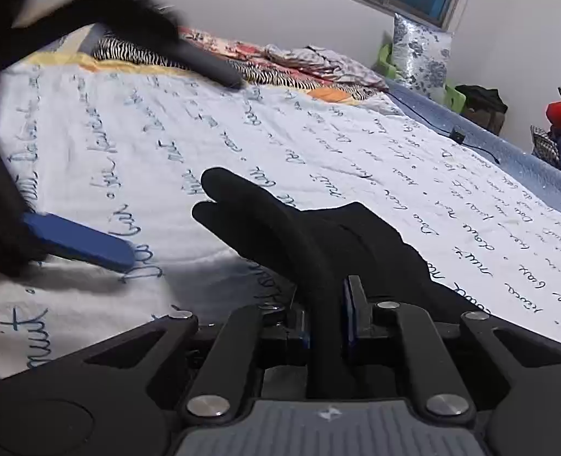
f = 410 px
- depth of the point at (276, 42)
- 1.989 m
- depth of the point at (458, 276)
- 0.264 m
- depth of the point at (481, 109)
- 2.400 m
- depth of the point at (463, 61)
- 2.470 m
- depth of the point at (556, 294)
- 0.281 m
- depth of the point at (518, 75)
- 2.320 m
